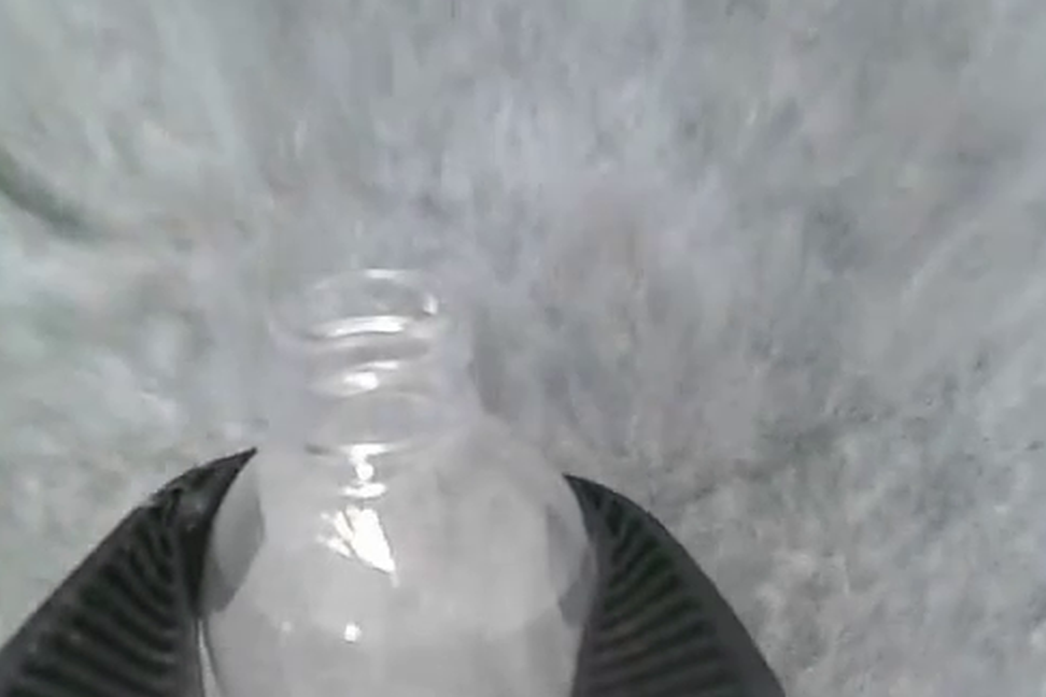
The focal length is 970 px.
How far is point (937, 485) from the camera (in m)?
0.191
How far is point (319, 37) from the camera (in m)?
0.156
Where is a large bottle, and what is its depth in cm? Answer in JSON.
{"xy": [356, 648], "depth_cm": 11.1}
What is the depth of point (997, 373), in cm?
18.9
